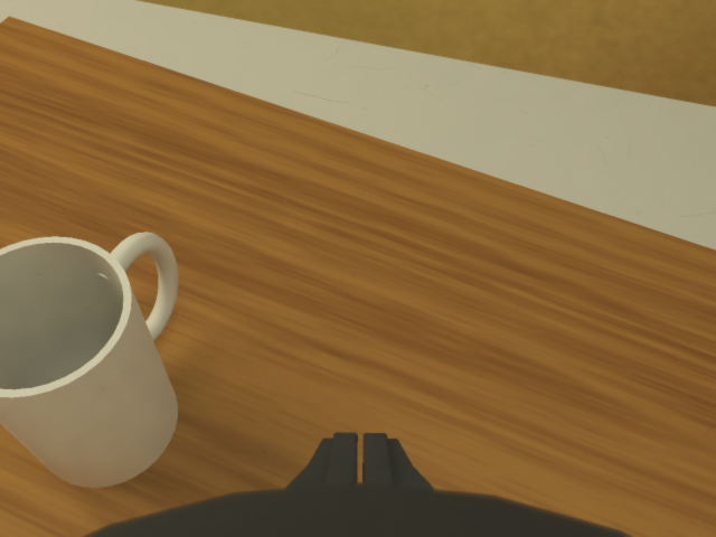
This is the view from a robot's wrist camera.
Question: Does pixel 646,449 or pixel 384,11 sit farther from the camera?
Answer: Farther: pixel 384,11

Question: how far is pixel 121,481 from the mug at 65,331 in real life
[cm] Roughly is fine.
Answer: 8 cm

Question: Report the depth value at the mug at 65,331. [cm] Roughly is fine.
Answer: Around 32 cm.

Question: is pixel 121,481 closer than 16 cm to the camera
Answer: no

Question: please estimate depth for pixel 204,346
[cm] Roughly is fine.
Answer: Looks like 37 cm.

Question: What's the z-distance of pixel 386,237 from the camera? [cm] Roughly is fine.
Answer: Maybe 42 cm.

Question: Distance, pixel 31,166 to pixel 204,346? [cm] Roughly is fine.
Answer: ~19 cm

Question: depth of pixel 206,165
[cm] Roughly is fine.
Answer: About 44 cm from the camera.

